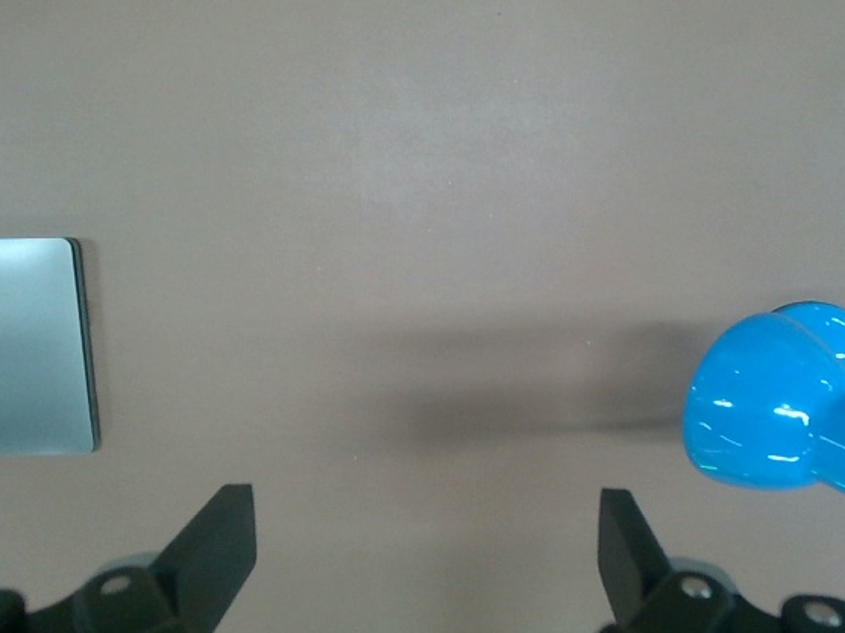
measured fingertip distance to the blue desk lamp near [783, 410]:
25.7 centimetres.
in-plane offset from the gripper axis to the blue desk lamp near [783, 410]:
19.2 centimetres to the right; 3.1 centimetres down.
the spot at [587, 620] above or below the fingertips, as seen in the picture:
Below.
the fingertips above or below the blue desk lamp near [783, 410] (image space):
Below.
